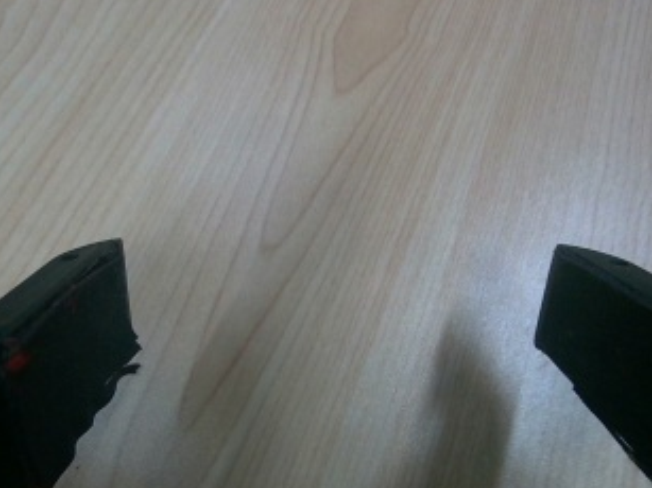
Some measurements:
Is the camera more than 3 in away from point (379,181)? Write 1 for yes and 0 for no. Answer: 1
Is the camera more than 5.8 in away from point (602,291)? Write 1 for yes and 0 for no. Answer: 0
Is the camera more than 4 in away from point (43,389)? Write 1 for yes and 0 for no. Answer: 0
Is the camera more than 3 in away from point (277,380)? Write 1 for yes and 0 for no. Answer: 1
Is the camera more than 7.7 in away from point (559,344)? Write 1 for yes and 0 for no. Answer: 0
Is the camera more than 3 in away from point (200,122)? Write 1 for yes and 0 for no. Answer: 1
